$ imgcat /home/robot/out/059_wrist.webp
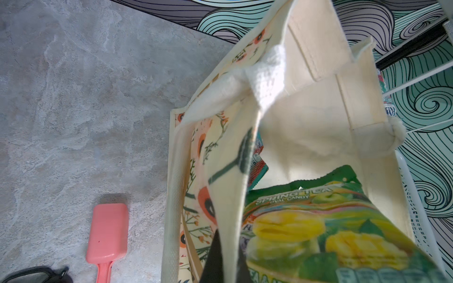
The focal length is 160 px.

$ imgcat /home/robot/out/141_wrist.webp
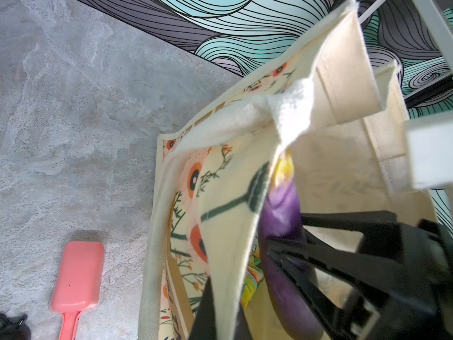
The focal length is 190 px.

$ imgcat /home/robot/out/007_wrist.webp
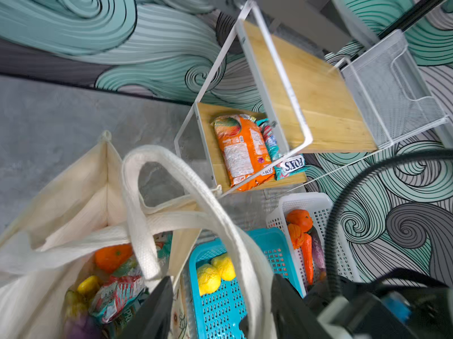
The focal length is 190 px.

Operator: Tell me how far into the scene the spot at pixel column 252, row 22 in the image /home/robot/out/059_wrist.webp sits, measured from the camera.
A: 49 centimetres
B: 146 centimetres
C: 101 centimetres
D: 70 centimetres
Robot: A: 49 centimetres
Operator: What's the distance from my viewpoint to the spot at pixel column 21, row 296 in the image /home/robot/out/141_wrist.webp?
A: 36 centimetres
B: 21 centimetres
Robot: B: 21 centimetres
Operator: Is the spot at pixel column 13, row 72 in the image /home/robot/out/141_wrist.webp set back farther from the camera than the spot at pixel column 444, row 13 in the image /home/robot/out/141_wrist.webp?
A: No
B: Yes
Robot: B: Yes
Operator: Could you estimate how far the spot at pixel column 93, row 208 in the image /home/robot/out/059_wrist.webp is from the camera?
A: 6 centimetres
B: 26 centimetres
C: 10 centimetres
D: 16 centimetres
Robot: B: 26 centimetres
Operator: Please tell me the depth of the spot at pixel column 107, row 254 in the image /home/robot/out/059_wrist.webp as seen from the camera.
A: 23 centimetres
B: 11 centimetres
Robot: A: 23 centimetres
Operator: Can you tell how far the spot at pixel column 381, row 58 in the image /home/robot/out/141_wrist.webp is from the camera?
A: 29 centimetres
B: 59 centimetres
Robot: B: 59 centimetres
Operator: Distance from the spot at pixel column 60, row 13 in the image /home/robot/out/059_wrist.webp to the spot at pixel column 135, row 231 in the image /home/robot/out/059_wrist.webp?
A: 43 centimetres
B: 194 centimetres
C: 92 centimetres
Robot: A: 43 centimetres
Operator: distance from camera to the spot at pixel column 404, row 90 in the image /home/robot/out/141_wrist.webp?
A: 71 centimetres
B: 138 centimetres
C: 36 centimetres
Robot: A: 71 centimetres
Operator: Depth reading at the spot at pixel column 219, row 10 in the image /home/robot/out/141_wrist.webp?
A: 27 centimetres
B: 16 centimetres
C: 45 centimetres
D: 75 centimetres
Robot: C: 45 centimetres
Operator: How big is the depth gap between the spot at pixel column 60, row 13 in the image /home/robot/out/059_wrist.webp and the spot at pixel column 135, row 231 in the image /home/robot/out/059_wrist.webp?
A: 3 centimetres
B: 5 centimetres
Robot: B: 5 centimetres
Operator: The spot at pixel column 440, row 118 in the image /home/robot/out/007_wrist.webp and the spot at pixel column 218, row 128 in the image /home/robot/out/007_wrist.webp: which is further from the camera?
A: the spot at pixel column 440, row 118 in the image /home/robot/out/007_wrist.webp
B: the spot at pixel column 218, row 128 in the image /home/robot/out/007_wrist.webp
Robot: A: the spot at pixel column 440, row 118 in the image /home/robot/out/007_wrist.webp
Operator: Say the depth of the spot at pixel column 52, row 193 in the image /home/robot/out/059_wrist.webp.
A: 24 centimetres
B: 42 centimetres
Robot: A: 24 centimetres
